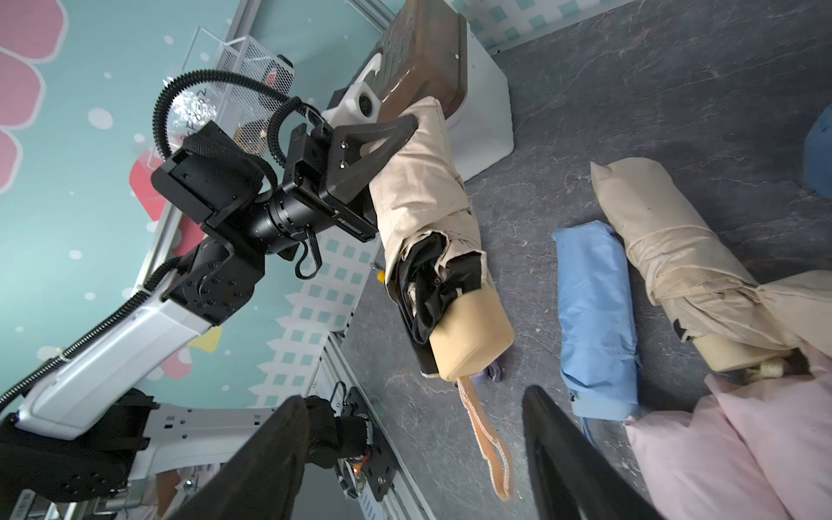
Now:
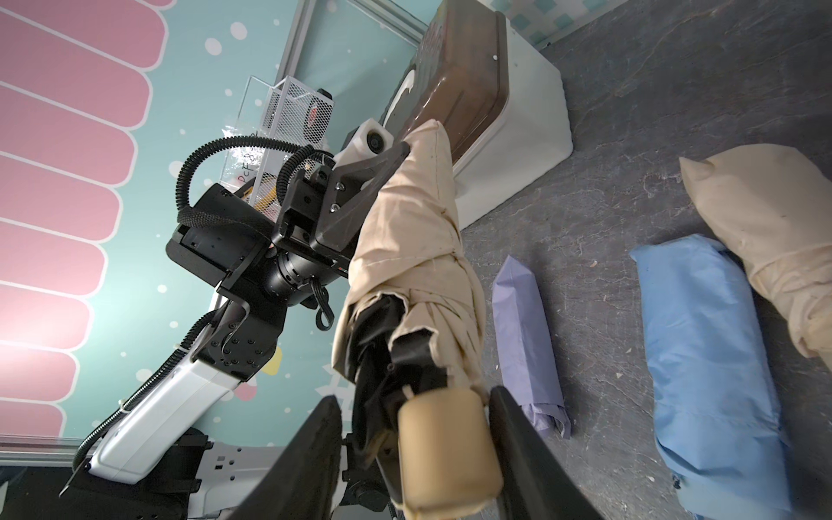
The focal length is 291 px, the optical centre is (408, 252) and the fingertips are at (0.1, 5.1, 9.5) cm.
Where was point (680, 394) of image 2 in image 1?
[578, 335]
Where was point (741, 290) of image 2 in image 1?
[621, 260]
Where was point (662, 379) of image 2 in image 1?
[568, 326]
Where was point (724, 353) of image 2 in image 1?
[608, 304]
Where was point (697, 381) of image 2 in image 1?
[589, 325]
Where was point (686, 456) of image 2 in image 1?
[579, 377]
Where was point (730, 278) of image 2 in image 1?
[615, 252]
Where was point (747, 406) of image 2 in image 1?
[618, 340]
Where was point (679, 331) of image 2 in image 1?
[581, 290]
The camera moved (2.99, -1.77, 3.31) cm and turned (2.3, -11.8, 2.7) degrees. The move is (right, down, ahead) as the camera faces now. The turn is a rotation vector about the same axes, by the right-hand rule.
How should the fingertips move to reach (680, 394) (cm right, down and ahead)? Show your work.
Match in image 1: (578, 335)
Lens distortion: small
Corrected for the turn = (578, 335) rotated by (-2.3, 11.8, -2.7) degrees = (679, 352)
Disparity in y = 352 - 394 = -42 px
Pixels from centre = 352 - 252 = 100 px
Depth = (focal length · move down - pixels from centre · move ahead) / disparity = (291 · (-1.77) - 100 · 3.31) / (-42) = (-515.07 - 331) / (-42) = -846.07 / (-42) = 20.1 cm
Right of the camera ≈ 18.8 cm
Down from the camera ≈ 9.2 cm
Offset = (right, down, depth) - fingertips = (18.8, 9.2, 20.1) - (0.1, 5.1, 9.5) = (18.7, 4.1, 10.6) cm
Between the fingers? no
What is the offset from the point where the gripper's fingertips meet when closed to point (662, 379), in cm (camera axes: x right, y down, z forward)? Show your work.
Match in image 1: (568, 326)
Lens distortion: small
Corrected for the turn = (568, 326) rotated by (-2.3, 11.8, -2.7) degrees = (665, 341)
Disparity in y = 341 - 379 = -38 px
Pixels from centre = 341 - 252 = 89 px
Depth = (focal length · move down - pixels from centre · move ahead) / disparity = (291 · (-1.77) - 89 · 3.31) / (-38) = (-515.07 - 294.59) / (-38) = -809.66 / (-38) = 21.3 cm
Right of the camera ≈ 18.6 cm
Down from the camera ≈ 8.7 cm
Offset = (right, down, depth) - fingertips = (18.6, 8.7, 21.3) - (0.1, 5.1, 9.5) = (18.5, 3.6, 11.8) cm
Between the fingers? no
